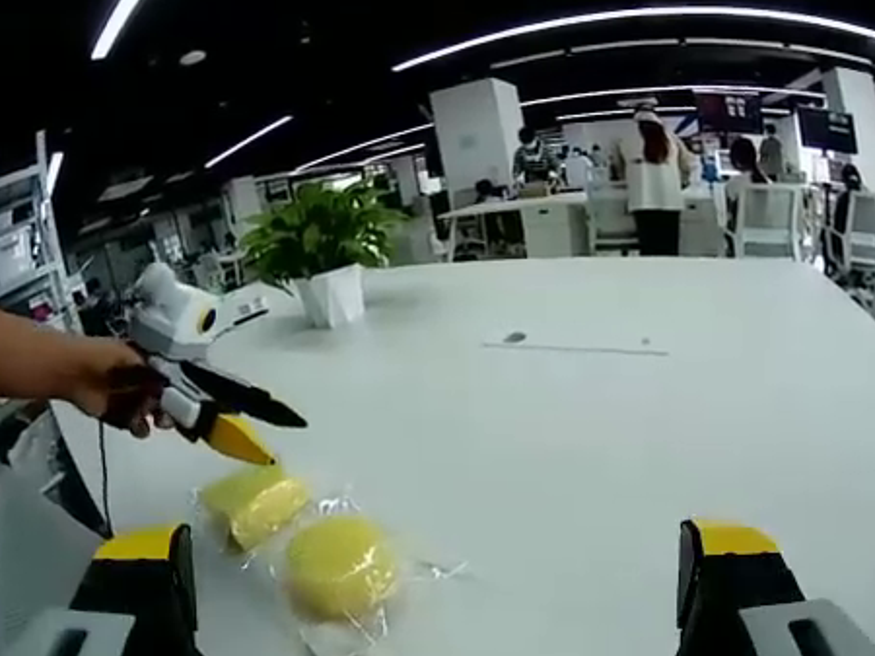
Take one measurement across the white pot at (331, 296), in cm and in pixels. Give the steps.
True size: about 13.9 cm
Edge pixels: (304, 307), (361, 290)
Size in the image = sqrt((361 - 304)^2 + (307 - 290)^2) = 59 px
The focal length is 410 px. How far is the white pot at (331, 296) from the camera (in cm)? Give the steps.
Depth = focal length * true size / size in the image = 410 * 13.9 / 59 = 96.6 cm
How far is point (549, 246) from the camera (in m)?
3.17
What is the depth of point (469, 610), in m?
0.24
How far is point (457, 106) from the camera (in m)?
5.30
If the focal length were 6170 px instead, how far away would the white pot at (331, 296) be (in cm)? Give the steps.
Depth = focal length * true size / size in the image = 6170 * 13.9 / 59 = 1453.6 cm
